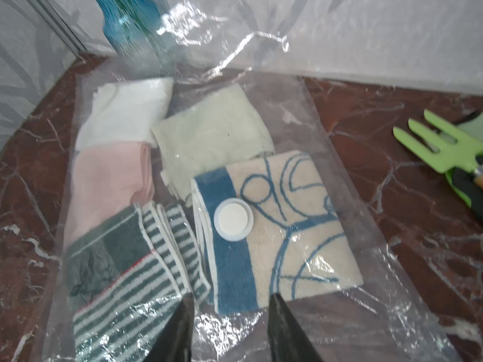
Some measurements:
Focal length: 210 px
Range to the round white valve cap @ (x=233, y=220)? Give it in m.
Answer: Close to 0.289 m.
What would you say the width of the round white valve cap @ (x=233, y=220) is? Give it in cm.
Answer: Roughly 5.7 cm.
